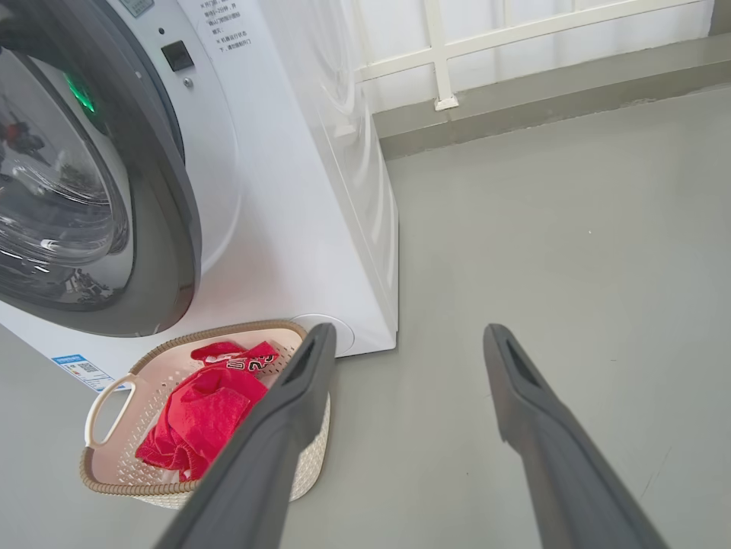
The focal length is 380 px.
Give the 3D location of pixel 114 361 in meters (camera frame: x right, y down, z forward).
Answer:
(-0.428, 0.150, 0.666)

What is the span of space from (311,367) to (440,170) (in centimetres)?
107.0

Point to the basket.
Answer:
(109, 390)

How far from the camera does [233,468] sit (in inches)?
2.49

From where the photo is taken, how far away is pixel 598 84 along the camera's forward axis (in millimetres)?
1044

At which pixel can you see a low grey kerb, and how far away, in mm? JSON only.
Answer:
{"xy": [558, 75], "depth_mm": 1181}

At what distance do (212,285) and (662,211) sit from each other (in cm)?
80.4

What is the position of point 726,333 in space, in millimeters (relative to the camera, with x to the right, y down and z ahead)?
(500, 80, 465)

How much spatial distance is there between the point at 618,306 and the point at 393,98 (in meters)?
1.043

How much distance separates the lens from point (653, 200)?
28.06 inches

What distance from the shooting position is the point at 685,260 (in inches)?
22.79

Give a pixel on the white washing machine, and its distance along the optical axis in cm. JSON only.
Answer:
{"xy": [306, 190], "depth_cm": 42.7}

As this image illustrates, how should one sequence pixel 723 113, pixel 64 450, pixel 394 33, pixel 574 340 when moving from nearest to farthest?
pixel 574 340 < pixel 64 450 < pixel 723 113 < pixel 394 33

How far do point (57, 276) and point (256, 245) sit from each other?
0.817ft

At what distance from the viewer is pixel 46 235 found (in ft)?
1.641

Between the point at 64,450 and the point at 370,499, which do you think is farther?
the point at 64,450

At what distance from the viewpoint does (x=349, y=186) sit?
497 mm

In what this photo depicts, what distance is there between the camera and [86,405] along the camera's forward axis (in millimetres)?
765

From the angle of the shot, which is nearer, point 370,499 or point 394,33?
point 370,499

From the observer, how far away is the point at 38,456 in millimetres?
702
